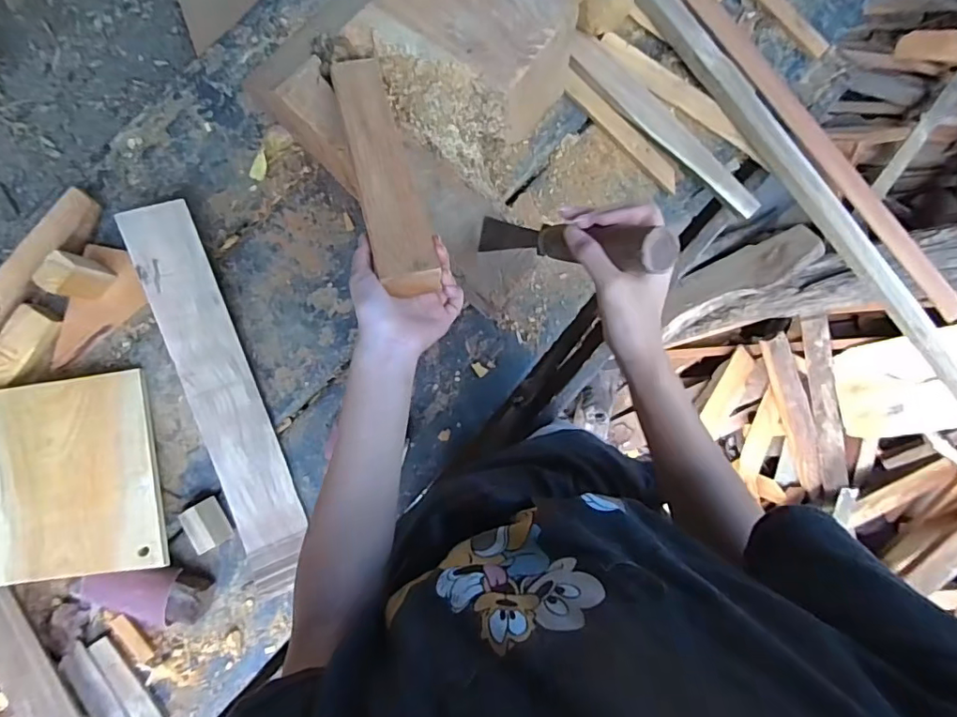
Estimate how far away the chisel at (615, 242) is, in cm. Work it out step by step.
Endpoints: (479, 239), (679, 251)
Physical span ~ 17.6 cm
Span in pixels = sqrt((679 - 479)**2 + (251 - 239)**2) = 200 px
Focal length ~ 530 px
Distance from the camera = focal length * physical span / span in pixels = 530 * 17.6 / 200 = 46.6 cm
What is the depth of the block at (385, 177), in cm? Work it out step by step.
Endpoints: (360, 59), (414, 296)
Physical span ~ 23.1 cm
Span in pixels = sqrt((414 - 360)**2 + (296 - 59)**2) = 243 px
Distance from the camera = focal length * physical span / span in pixels = 530 * 23.1 / 243 = 50.4 cm
